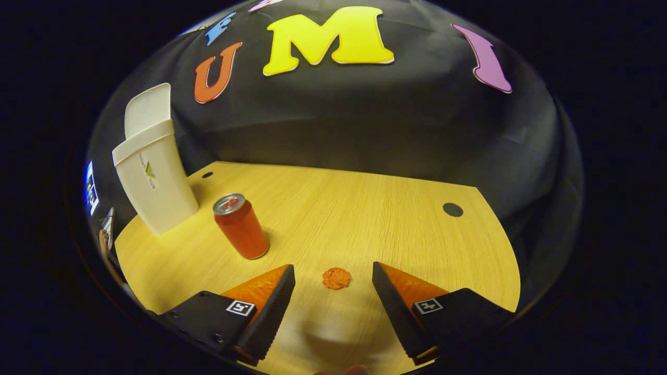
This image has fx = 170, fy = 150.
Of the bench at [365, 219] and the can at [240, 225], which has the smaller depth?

the can

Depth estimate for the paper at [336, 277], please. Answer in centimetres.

21.0 centimetres

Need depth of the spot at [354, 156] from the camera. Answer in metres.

0.473 metres

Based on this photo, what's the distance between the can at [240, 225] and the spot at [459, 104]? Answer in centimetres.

53.6 centimetres

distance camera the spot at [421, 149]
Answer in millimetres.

398 millimetres

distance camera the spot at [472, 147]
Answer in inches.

13.2 inches

